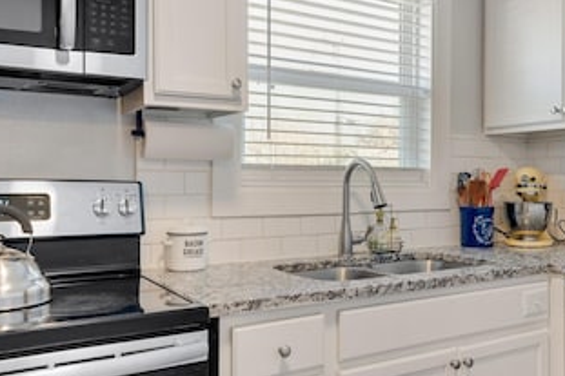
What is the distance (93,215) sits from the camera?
182cm

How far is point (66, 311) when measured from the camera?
1.39 meters

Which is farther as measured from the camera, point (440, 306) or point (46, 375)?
point (440, 306)

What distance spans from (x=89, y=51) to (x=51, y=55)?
0.09 metres

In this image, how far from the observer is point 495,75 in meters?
2.68

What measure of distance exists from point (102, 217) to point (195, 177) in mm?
375

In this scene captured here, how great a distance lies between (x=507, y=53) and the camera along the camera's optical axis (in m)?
2.62

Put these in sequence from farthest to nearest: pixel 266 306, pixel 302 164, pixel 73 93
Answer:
pixel 302 164 > pixel 73 93 > pixel 266 306

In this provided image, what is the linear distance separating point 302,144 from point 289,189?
191 millimetres

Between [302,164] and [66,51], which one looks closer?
[66,51]

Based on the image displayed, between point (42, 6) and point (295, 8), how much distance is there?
3.36ft

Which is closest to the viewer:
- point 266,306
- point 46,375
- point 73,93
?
point 46,375

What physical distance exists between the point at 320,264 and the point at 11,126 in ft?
3.55

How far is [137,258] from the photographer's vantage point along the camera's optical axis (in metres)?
1.88

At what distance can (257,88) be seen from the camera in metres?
2.27

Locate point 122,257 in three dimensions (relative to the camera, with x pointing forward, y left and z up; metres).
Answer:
(1.86, 0.46, -0.20)

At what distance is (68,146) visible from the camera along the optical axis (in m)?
1.91

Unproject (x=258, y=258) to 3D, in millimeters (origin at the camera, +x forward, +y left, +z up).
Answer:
(2225, 77, -255)

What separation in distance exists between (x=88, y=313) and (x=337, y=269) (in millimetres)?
1051

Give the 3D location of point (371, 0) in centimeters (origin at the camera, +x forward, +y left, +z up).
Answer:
(250, -38, 78)

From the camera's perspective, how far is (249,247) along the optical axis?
2205 mm

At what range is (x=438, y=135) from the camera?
8.59ft
